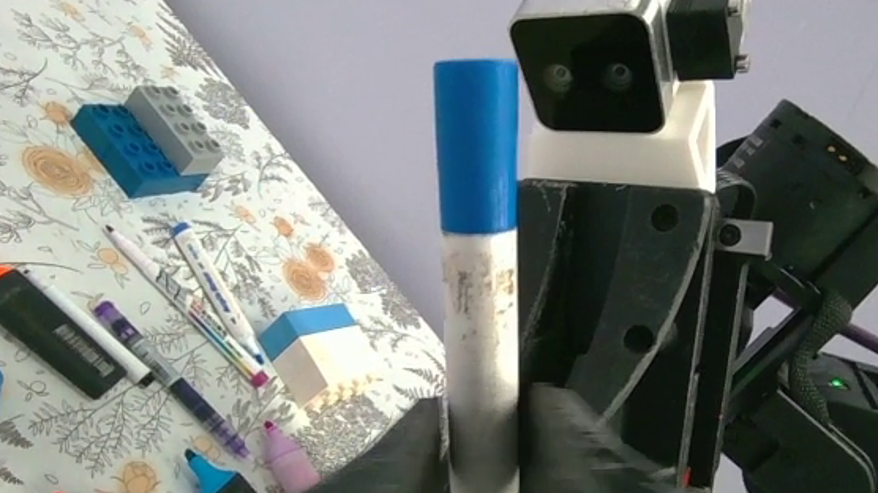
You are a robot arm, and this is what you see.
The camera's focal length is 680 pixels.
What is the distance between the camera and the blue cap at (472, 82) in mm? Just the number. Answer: 116
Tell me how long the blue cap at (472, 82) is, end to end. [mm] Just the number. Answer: 30
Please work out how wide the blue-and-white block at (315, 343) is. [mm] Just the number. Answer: 67
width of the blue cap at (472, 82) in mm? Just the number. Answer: 14
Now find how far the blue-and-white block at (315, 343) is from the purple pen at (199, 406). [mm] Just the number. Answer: 89
